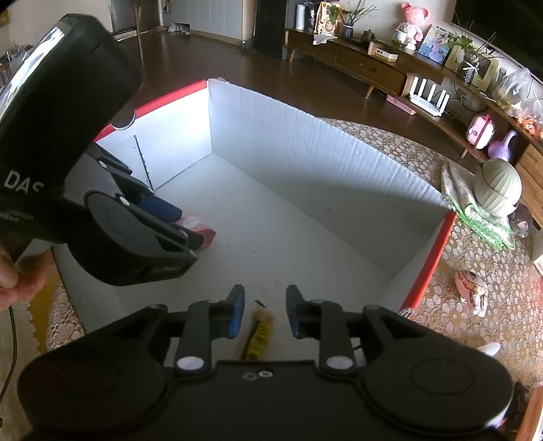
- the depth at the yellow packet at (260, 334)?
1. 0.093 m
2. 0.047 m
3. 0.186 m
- 3. 0.186 m
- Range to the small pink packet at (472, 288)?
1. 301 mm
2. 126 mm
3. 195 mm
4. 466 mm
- 3. 195 mm
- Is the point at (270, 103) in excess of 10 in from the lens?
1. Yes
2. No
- 2. No
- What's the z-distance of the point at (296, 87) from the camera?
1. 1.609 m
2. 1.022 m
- 1. 1.609 m
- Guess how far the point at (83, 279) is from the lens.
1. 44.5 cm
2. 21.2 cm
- 2. 21.2 cm
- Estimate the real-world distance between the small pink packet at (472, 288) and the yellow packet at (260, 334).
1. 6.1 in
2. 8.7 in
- 2. 8.7 in
